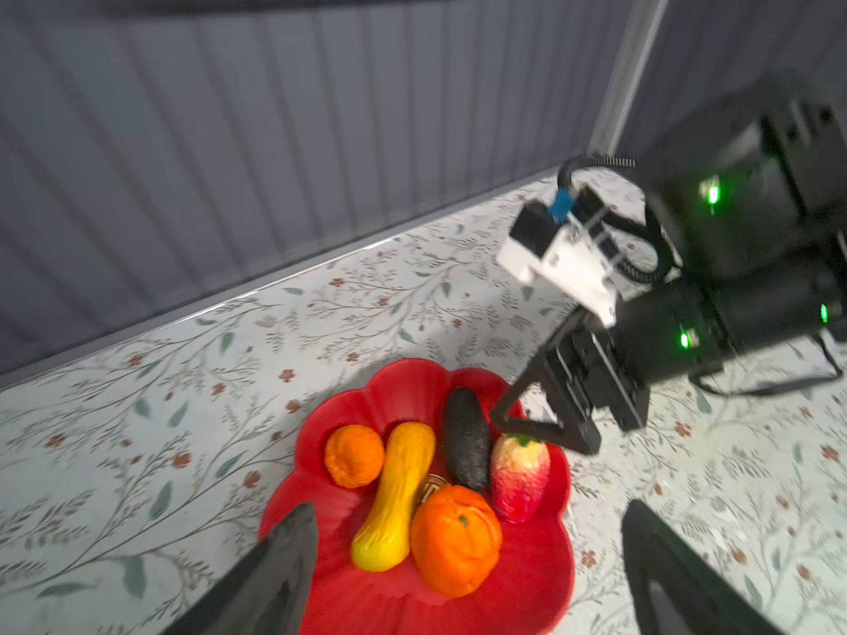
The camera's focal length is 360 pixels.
**I want to add a text label beside the strawberry located at x=522, y=461 on its side facing the gripper. Should it go to the right or left of the strawberry located at x=522, y=461?**
Left

**Reading the image line by line, starting at the top like a page of text, which of the bigger orange located at x=454, y=525 or the avocado comes earlier?**
The avocado

**After a vertical cut through the gripper's center, which piece, left or right, should I keep to hold on to the strawberry located at x=522, y=461?**
Right

